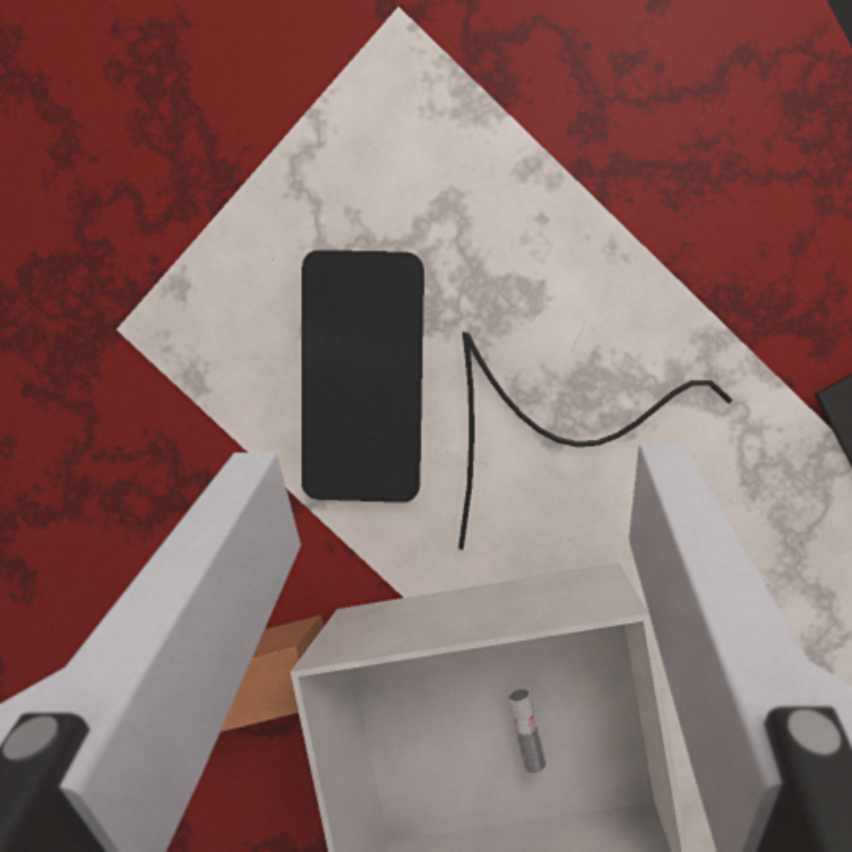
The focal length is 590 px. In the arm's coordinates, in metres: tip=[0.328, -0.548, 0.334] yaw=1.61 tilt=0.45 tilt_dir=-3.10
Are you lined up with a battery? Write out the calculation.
Battery: pixel (527, 731)
Going straight down, the gripper lands at: (495, 415)
Offset right in the picture ≈ 0.016 m
Offset up in the picture ≈ -0.204 m
Picture right, in the arm's axes = (cos(yaw), sin(yaw)) = (cos(1.61), sin(1.61)) = (-0.039, 0.999)
Picture up, in the arm's axes = (-sin(yaw), cos(yaw)) = (-0.999, -0.039)
Move = offset right × picture right + offset up × picture up = 0.016 × (-0.039, 0.999) + (-0.204) × (-0.999, -0.039) = (0.203, 0.024) m
New position = tip + move = (0.328, -0.548) + (0.203, 0.024) = (0.531, -0.524) m
Distance to move = √(0.203² + 0.024²) = 0.204 m
Lined up (within 0.02 m)? 0.204 ≥ 0.02, so no
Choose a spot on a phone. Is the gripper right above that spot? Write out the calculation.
Phone: pixel (362, 374)
Going straight down, the gripper lands at: (495, 415)
Offset right in the picture ≈ -0.084 m
Offset up in the picture ≈ 0.029 m
Picture right, in the arm's axes = (cos(yaw), sin(yaw)) = (cos(1.61), sin(1.61)) = (-0.039, 0.999)
Picture up, in the arm's axes = (-sin(yaw), cos(yaw)) = (-0.999, -0.039)
Move = offset right × picture right + offset up × picture up = -0.084 × (-0.039, 0.999) + 0.029 × (-0.999, -0.039) = (-0.026, -0.085) m
New position = tip + move = (0.328, -0.548) + (-0.026, -0.085) = (0.302, -0.633) m
Distance to move = √((-0.026)² + (-0.085)²) = 0.089 m
Lined up (within 0.02 m)? 0.089 ≥ 0.02, so no
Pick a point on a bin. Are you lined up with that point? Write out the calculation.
Bin: pixel (456, 728)
Going straight down, the gripper lands at: (495, 415)
Offset right in the picture ≈ -0.031 m
Offset up in the picture ≈ -0.210 m
Picture right, in the arm's axes = (cos(yaw), sin(yaw)) = (cos(1.61), sin(1.61)) = (-0.039, 0.999)
Picture up, in the arm's axes = (-sin(yaw), cos(yaw)) = (-0.999, -0.039)
Move = offset right × picture right + offset up × picture up = -0.031 × (-0.039, 0.999) + (-0.210) × (-0.999, -0.039) = (0.211, -0.023) m
New position = tip + move = (0.328, -0.548) + (0.211, -0.023) = (0.539, -0.571) m
Distance to move = √(0.211² + (-0.023)²) = 0.212 m
Lined up (within 0.02 m)? 0.212 ≥ 0.02, so no
